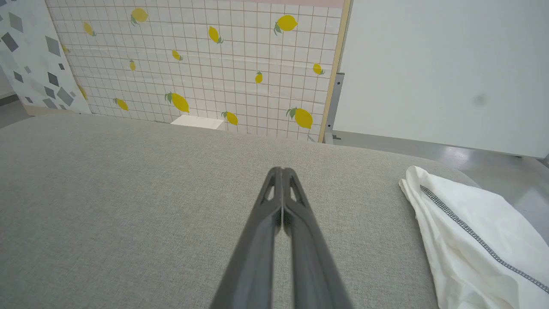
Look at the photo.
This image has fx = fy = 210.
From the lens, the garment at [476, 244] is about 22 centimetres away.
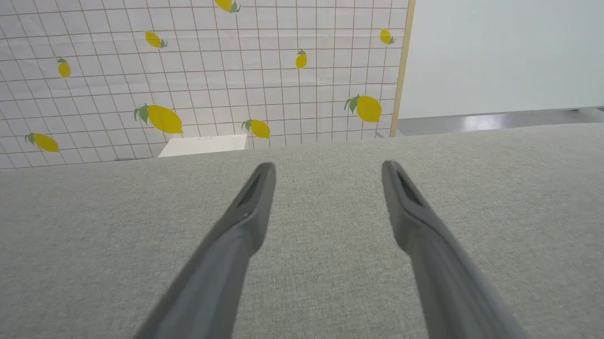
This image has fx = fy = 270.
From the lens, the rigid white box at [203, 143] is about 80 centimetres away.
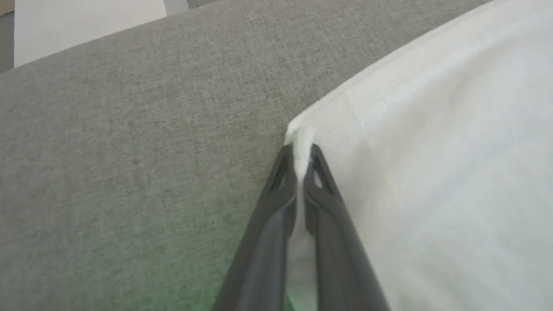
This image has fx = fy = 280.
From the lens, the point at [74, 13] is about 38 centimetres away.
